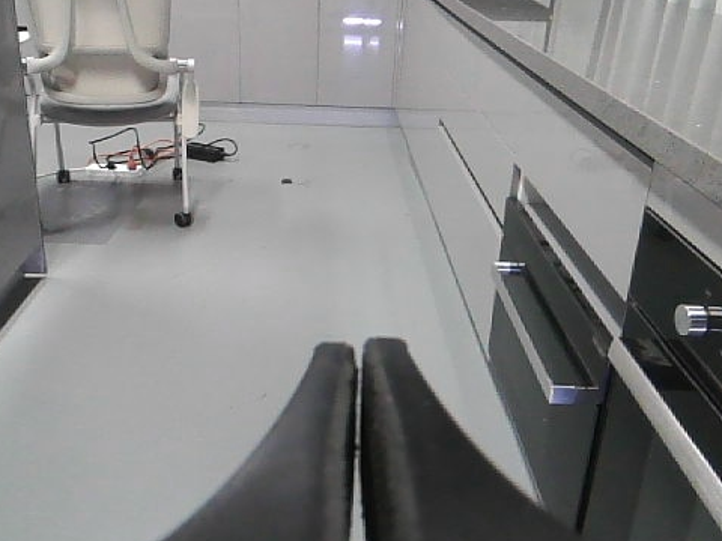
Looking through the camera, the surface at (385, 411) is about 0.09 m away.
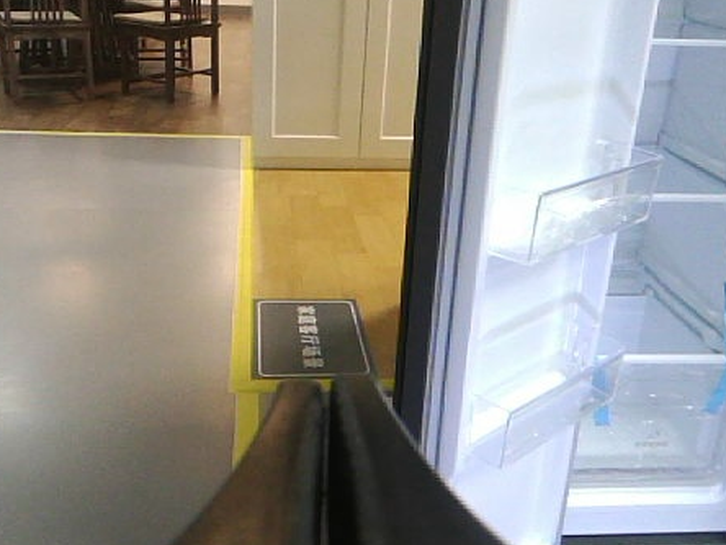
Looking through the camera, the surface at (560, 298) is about 1.12 m away.
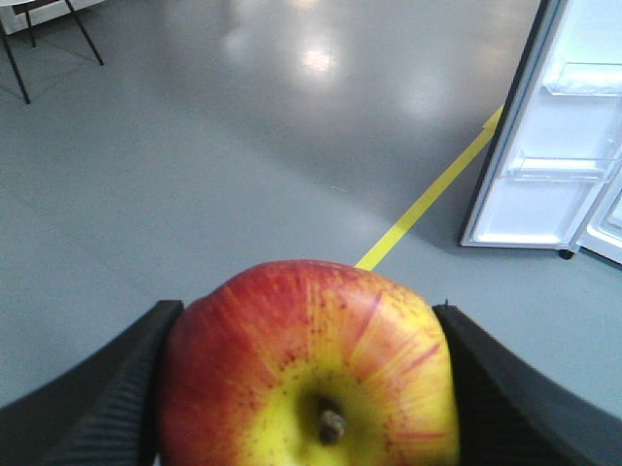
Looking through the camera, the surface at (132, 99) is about 2.38 m away.
